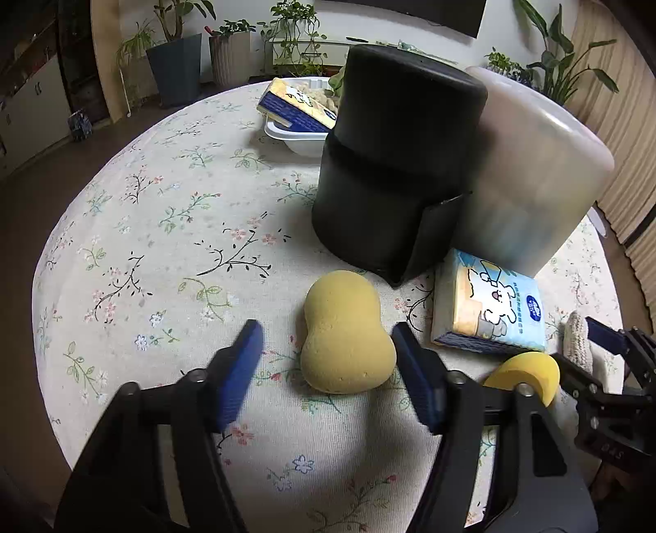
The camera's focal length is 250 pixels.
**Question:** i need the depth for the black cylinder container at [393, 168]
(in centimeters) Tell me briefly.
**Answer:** About 10.2cm from the camera.

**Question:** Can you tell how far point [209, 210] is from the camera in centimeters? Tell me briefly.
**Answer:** It's 16.4cm away.

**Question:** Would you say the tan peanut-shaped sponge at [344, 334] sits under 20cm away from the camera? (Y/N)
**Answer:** Y.

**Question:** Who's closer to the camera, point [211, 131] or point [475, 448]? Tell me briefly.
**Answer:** Point [475, 448] sits closer.

